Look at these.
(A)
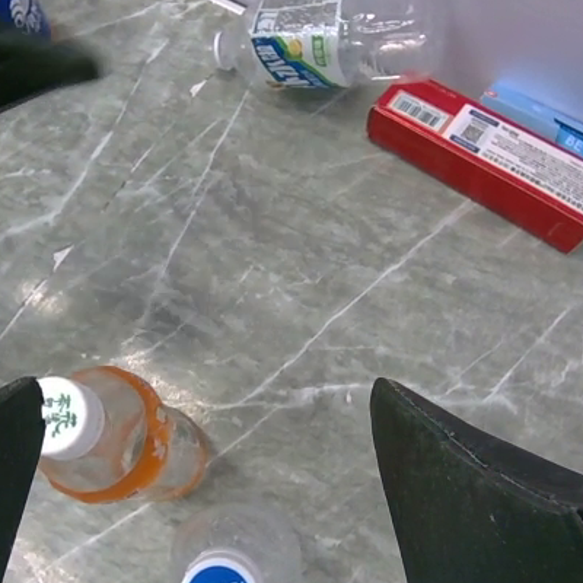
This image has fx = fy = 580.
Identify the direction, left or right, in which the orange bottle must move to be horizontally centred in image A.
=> right
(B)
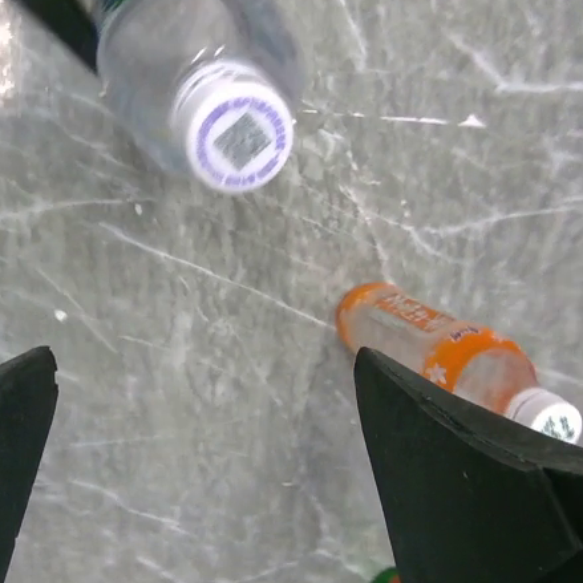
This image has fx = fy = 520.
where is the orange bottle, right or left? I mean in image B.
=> right
